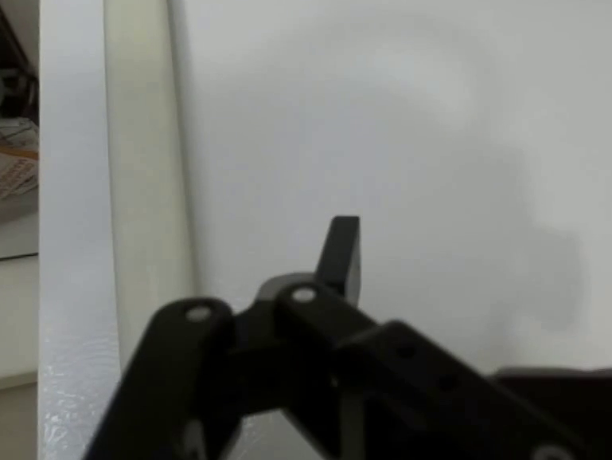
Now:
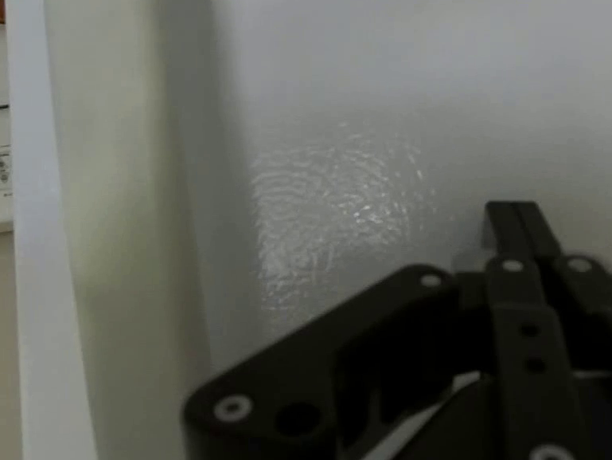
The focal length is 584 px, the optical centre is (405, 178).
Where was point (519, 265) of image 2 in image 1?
on the gripper
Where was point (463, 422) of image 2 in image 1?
on the gripper
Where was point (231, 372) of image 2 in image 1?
on the gripper
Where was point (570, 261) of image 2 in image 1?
on the gripper
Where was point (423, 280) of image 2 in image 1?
on the gripper
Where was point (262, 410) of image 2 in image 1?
on the gripper
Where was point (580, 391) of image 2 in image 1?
on the gripper
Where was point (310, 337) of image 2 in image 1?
on the gripper
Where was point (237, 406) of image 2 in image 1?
on the gripper
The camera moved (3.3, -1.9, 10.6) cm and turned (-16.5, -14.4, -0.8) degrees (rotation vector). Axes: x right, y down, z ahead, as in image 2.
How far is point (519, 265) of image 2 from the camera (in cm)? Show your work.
Match in image 1: it moves with the camera, so can't triangulate
Depth by eye ≈ 12.7 cm
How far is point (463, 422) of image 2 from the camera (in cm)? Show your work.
Match in image 1: it moves with the camera, so can't triangulate
Depth by eye ≈ 8.5 cm
